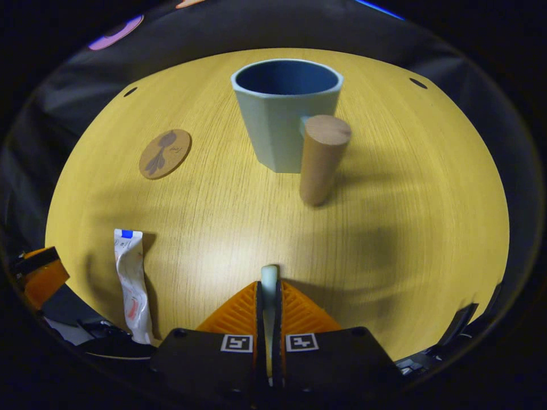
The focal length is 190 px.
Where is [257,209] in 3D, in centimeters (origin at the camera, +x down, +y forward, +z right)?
(0.4, 16.7, -1.4)

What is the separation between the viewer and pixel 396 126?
19.0 cm

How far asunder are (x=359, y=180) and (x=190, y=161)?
0.187 m

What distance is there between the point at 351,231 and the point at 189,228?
153mm

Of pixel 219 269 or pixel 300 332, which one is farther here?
pixel 219 269

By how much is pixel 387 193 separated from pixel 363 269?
0.088 metres

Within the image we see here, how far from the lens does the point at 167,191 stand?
18.0 cm

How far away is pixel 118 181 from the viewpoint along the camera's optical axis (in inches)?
7.53

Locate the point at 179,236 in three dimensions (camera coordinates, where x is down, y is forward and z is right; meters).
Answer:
(0.035, 0.163, -0.093)

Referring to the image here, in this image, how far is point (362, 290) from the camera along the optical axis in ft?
0.438

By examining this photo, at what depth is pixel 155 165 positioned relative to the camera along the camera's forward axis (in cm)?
19.1

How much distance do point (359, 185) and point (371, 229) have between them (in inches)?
1.93

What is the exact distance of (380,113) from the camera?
199mm

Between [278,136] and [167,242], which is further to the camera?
[167,242]

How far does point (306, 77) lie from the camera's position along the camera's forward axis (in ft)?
0.384

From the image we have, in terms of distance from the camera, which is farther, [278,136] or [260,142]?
[260,142]

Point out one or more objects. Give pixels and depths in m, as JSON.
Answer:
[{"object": "cup", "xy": [282, 117], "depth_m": 0.098}, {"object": "tube", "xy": [131, 278], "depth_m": 0.127}, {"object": "coaster", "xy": [165, 154], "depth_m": 0.196}]

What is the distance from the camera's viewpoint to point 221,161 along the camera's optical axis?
0.187 metres
